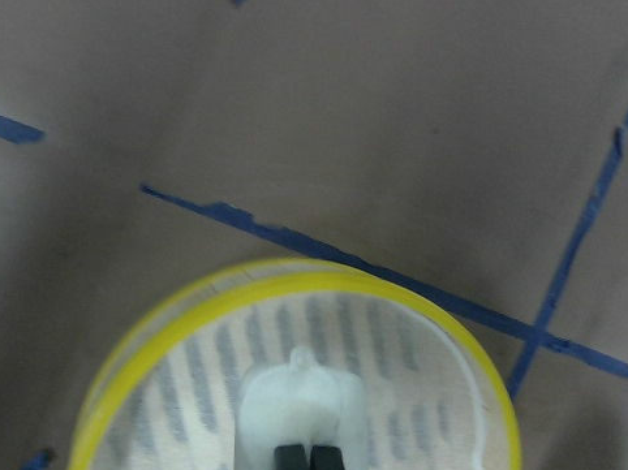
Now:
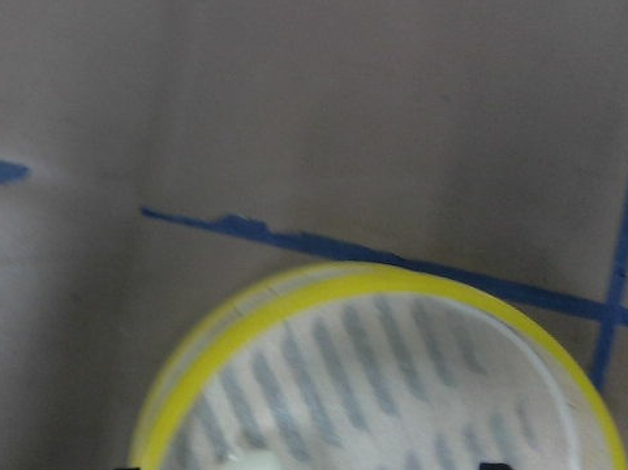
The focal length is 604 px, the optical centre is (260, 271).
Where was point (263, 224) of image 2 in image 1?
[250, 215]
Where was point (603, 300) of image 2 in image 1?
[532, 323]
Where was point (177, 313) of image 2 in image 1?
[158, 283]
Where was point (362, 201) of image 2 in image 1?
[341, 207]
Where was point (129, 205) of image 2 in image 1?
[128, 177]
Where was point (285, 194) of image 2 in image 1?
[274, 190]
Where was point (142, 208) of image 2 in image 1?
[142, 185]
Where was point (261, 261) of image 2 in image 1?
[241, 247]
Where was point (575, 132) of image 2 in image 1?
[537, 174]
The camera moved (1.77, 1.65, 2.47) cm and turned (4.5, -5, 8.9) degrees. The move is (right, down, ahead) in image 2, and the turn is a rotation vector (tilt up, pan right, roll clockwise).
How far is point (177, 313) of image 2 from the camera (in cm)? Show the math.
In image 1: (158, 283)
Lens distortion: small
Without the rotation = (158, 283) rotated by (-4.5, 5, -8.9) degrees = (218, 342)
Shift in x = 218 - 177 = 41 px
Pixels from centre = 218 - 260 = -42 px
Depth = (focal length * move right - pixels from centre * move ahead) / shift = (604 * 1.77 - (-42) * 2.47) / 41 = (1069.08 - (-103.74)) / 41 = 1172.82 / 41 = 28.6 cm
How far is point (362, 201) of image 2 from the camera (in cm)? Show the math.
In image 1: (341, 207)
Lens distortion: small
Without the rotation = (341, 207) rotated by (-4.5, 5, -8.9) degrees = (387, 238)
Shift in y = 238 - 201 = 37 px
Pixels from centre = 238 - 271 = -33 px
Depth = (focal length * move down - pixels from centre * move ahead) / shift = (604 * 1.65 - (-33) * 2.47) / 37 = (996.6 - (-81.51)) / 37 = 1078.11 / 37 = 29.1 cm
